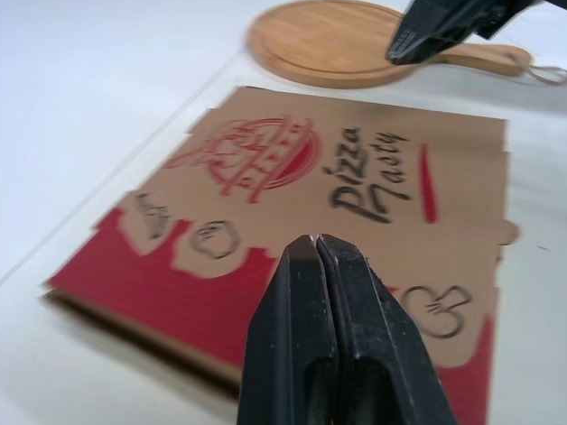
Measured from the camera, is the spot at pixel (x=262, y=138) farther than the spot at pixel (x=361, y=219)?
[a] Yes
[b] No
a
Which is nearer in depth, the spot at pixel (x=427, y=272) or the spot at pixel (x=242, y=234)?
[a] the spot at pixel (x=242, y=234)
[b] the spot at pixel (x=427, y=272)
b
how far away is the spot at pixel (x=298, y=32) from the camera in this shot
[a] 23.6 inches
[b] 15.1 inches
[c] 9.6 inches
b
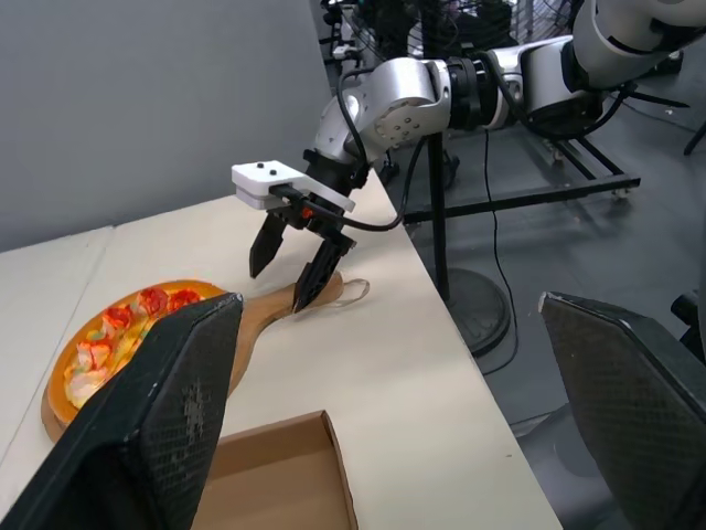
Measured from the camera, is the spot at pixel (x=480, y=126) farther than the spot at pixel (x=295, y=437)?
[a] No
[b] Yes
b
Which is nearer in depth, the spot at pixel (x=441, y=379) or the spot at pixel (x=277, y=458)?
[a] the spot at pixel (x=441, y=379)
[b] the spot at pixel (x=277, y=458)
b
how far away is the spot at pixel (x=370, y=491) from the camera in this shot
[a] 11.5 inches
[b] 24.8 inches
a
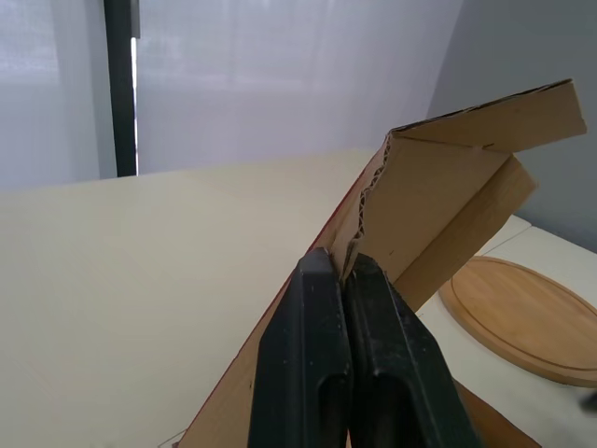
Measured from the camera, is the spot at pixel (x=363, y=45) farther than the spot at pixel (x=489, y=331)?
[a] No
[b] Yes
b
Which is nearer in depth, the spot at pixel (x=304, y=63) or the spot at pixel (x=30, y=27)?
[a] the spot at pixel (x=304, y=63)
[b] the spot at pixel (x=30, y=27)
b
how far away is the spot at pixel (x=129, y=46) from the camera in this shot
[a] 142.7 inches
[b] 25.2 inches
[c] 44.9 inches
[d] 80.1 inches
b
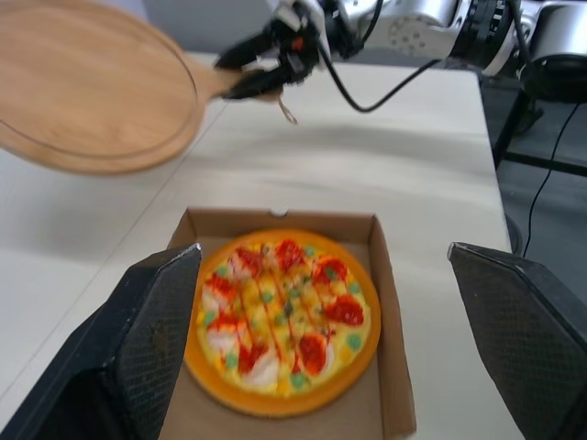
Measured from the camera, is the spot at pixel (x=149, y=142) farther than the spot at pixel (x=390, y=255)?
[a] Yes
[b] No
b
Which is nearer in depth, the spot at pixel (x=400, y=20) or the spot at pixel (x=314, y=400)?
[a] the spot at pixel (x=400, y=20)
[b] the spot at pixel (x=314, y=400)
b
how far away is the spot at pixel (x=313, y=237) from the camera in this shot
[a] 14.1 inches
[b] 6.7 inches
a
